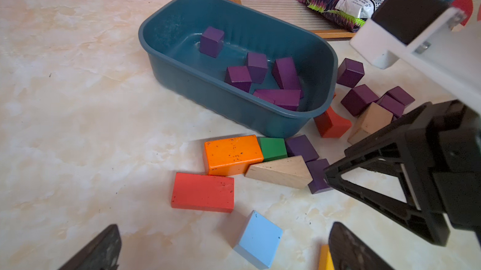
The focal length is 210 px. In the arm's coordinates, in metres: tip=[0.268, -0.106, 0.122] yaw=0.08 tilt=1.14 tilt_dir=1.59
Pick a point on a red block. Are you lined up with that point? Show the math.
Red block: at (202, 192)
Where the gripper would land if lowered vertically: (206, 259)
Offset right in the picture ~ -0.007 m
Offset up in the picture ~ 0.050 m
Picture right, in the arm's axes = (cos(yaw), sin(yaw)) = (cos(0.08), sin(0.08)) = (0.997, 0.080)
Picture up, in the arm's axes = (-sin(yaw), cos(yaw)) = (-0.080, 0.997)
Move = offset right * picture right + offset up * picture up = -0.007 * (0.997, 0.080) + 0.050 * (-0.080, 0.997) = (-0.011, 0.049) m
New position = tip + move = (0.268, -0.106) + (-0.011, 0.049) = (0.257, -0.057) m
Length of the move = sqrt((-0.011)**2 + 0.049**2) = 0.050 m
Lined up (within 0.02 m)? 0.050 >= 0.02, so no
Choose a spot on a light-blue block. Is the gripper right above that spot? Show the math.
Light-blue block: at (259, 238)
Where the gripper would land if lowered vertically: (206, 259)
Offset right in the picture ~ 0.042 m
Offset up in the picture ~ 0.012 m
Picture right, in the arm's axes = (cos(yaw), sin(yaw)) = (cos(0.08), sin(0.08)) = (0.997, 0.080)
Picture up, in the arm's axes = (-sin(yaw), cos(yaw)) = (-0.080, 0.997)
Move = offset right * picture right + offset up * picture up = 0.042 * (0.997, 0.080) + 0.012 * (-0.080, 0.997) = (0.041, 0.015) m
New position = tip + move = (0.268, -0.106) + (0.041, 0.015) = (0.309, -0.091) m
Length of the move = sqrt(0.041**2 + 0.015**2) = 0.044 m
Lined up (within 0.02 m)? 0.044 >= 0.02, so no
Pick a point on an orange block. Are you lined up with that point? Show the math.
Orange block: at (233, 154)
Where the gripper would land if lowered vertically: (206, 259)
Offset right in the picture ~ 0.022 m
Offset up in the picture ~ 0.083 m
Picture right, in the arm's axes = (cos(yaw), sin(yaw)) = (cos(0.08), sin(0.08)) = (0.997, 0.080)
Picture up, in the arm's axes = (-sin(yaw), cos(yaw)) = (-0.080, 0.997)
Move = offset right * picture right + offset up * picture up = 0.022 * (0.997, 0.080) + 0.083 * (-0.080, 0.997) = (0.015, 0.085) m
New position = tip + move = (0.268, -0.106) + (0.015, 0.085) = (0.283, -0.021) m
Length of the move = sqrt(0.015**2 + 0.085**2) = 0.086 m
Lined up (within 0.02 m)? 0.086 >= 0.02, so no
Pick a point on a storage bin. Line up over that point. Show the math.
Storage bin: at (182, 76)
Where the gripper would land if lowered vertically: (206, 259)
Offset right in the picture ~ -0.038 m
Offset up in the picture ~ 0.164 m
Picture right, in the arm's axes = (cos(yaw), sin(yaw)) = (cos(0.08), sin(0.08)) = (0.997, 0.080)
Picture up, in the arm's axes = (-sin(yaw), cos(yaw)) = (-0.080, 0.997)
Move = offset right * picture right + offset up * picture up = -0.038 * (0.997, 0.080) + 0.164 * (-0.080, 0.997) = (-0.051, 0.160) m
New position = tip + move = (0.268, -0.106) + (-0.051, 0.160) = (0.217, 0.054) m
Length of the move = sqrt((-0.051)**2 + 0.160**2) = 0.168 m
Lined up before the move (within 0.02 m)? 0.168 >= 0.02, so no
